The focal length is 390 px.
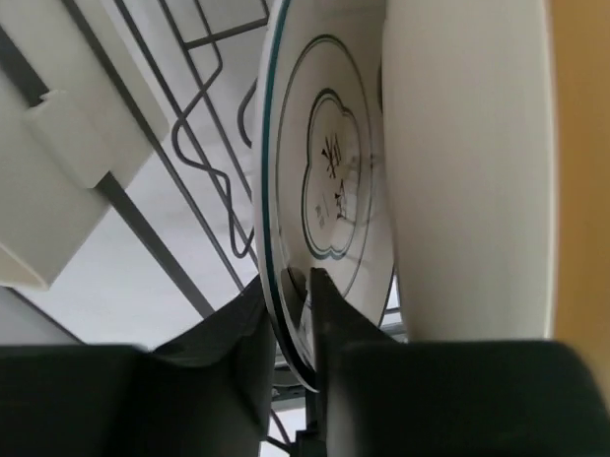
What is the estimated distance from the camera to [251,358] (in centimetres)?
8.0

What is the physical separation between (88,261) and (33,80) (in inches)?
9.87

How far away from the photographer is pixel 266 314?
10.4 centimetres

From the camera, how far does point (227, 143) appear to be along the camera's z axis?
257mm

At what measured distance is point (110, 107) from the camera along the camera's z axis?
15.6cm

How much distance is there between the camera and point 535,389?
3.1cm

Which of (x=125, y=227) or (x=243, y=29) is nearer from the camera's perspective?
(x=243, y=29)

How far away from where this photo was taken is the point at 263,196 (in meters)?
0.104

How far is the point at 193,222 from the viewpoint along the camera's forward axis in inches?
12.20

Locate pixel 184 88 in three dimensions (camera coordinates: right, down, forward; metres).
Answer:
(-0.071, -0.083, 0.229)

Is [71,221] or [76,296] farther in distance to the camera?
[76,296]

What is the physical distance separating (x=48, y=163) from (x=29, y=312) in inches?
17.10

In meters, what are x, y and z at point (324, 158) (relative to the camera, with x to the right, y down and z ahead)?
(0.008, -0.029, 0.157)

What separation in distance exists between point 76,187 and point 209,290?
9.48 inches

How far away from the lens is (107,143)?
0.499 feet

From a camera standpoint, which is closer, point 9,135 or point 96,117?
point 9,135

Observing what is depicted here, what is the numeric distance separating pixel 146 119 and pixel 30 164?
0.197ft
